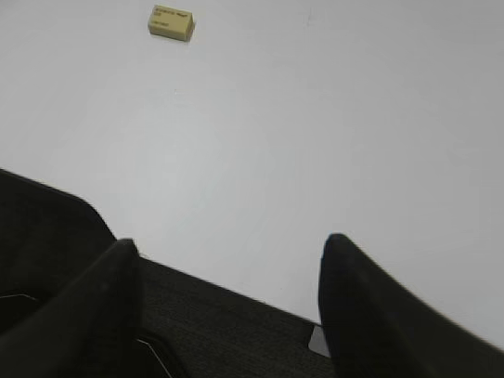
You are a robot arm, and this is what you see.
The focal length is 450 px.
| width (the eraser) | 0.9 inches |
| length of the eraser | 1.4 inches |
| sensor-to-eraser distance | 14.3 inches |
